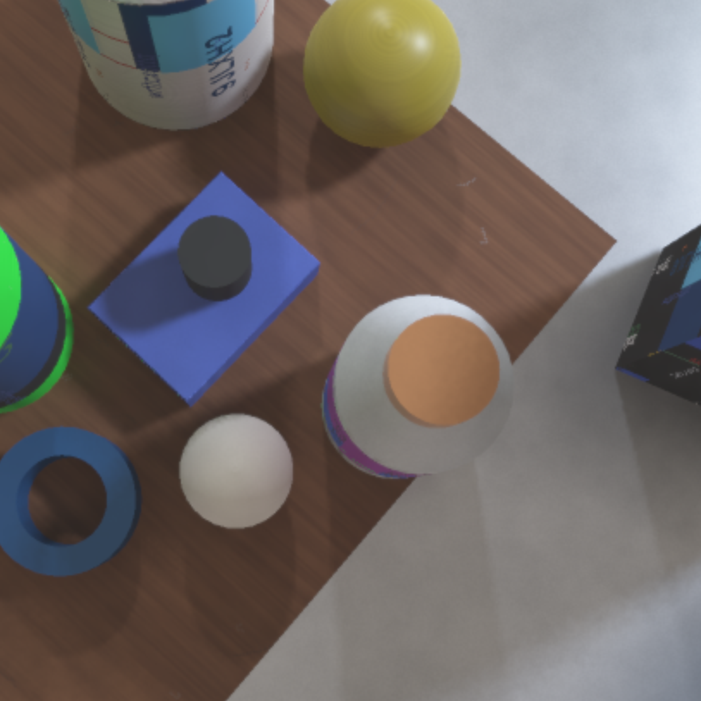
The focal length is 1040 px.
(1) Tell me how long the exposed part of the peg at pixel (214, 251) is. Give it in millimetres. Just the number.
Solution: 25
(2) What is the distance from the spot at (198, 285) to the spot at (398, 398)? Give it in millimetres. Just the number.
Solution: 99
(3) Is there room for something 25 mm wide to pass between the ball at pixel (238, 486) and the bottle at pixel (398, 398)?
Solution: no
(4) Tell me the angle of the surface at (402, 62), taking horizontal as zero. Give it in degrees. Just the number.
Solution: 22
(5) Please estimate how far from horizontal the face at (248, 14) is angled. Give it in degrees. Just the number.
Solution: 90
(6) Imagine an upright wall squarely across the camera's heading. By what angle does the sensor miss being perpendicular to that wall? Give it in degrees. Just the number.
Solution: 9
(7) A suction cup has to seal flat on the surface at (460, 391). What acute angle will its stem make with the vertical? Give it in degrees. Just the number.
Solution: 0
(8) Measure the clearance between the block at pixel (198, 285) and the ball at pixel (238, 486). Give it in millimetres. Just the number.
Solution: 10
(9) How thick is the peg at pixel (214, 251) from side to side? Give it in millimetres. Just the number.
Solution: 25
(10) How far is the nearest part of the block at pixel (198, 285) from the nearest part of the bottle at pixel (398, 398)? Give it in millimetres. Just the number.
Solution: 28
